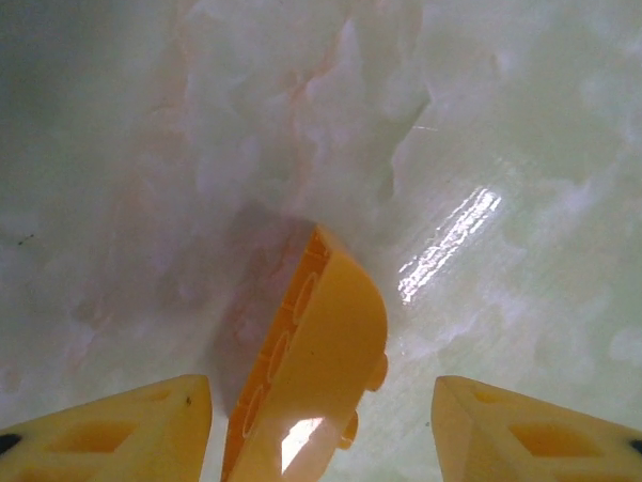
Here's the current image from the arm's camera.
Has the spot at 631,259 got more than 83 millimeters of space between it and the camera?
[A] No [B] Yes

B

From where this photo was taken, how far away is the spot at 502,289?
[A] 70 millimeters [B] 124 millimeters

B

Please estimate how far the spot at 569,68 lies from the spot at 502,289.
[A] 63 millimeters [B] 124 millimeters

A

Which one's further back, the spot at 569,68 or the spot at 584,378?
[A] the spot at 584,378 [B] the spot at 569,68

A

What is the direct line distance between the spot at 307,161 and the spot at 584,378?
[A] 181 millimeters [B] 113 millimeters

B

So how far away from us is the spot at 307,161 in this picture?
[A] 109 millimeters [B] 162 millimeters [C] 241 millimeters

A

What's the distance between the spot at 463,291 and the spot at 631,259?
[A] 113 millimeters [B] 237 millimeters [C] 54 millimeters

C

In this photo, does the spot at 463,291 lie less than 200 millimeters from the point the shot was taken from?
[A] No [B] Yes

B

